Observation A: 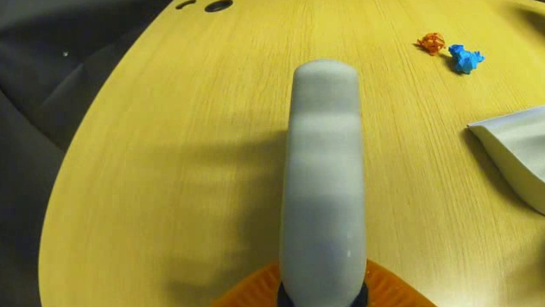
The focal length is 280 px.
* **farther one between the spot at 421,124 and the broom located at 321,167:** The spot at 421,124
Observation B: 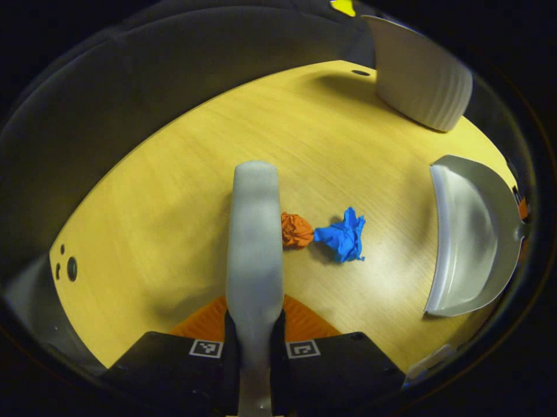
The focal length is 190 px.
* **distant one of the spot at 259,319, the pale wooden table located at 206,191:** The pale wooden table located at 206,191
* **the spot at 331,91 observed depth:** 27.8 centimetres
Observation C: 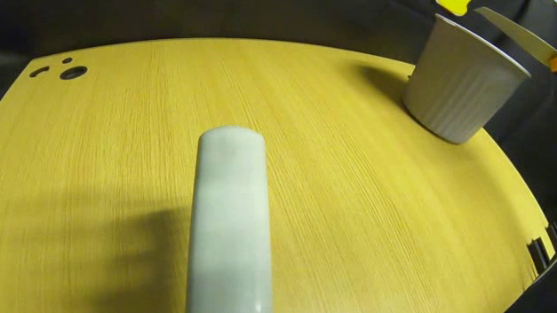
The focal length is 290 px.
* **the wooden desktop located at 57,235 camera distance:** 20.1 centimetres
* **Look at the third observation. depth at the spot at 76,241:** 20.4 centimetres
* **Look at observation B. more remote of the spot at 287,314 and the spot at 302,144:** The spot at 302,144
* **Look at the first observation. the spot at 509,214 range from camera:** 16.7 centimetres
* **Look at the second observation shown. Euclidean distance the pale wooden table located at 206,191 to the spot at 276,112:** 17.8 centimetres
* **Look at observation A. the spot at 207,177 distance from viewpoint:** 24.5 centimetres
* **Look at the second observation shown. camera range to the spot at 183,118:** 27.3 centimetres
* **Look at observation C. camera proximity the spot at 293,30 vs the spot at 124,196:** The spot at 124,196
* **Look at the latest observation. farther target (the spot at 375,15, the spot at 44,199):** The spot at 375,15
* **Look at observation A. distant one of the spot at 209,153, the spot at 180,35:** The spot at 180,35
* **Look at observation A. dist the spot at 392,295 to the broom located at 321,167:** 7.3 centimetres
